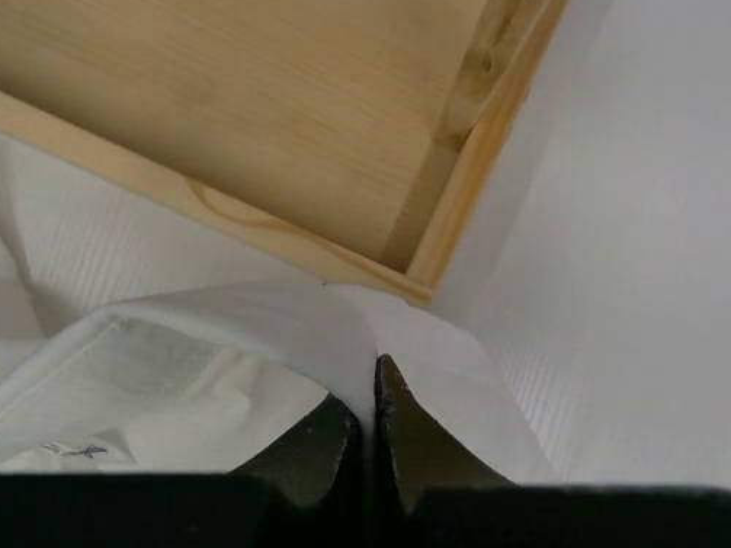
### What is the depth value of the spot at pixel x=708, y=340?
about 31.2 centimetres

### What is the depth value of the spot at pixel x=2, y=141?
about 32.3 centimetres

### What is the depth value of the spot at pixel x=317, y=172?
about 31.6 centimetres

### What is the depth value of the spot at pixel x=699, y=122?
about 32.2 centimetres

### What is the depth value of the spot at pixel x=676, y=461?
about 30.7 centimetres

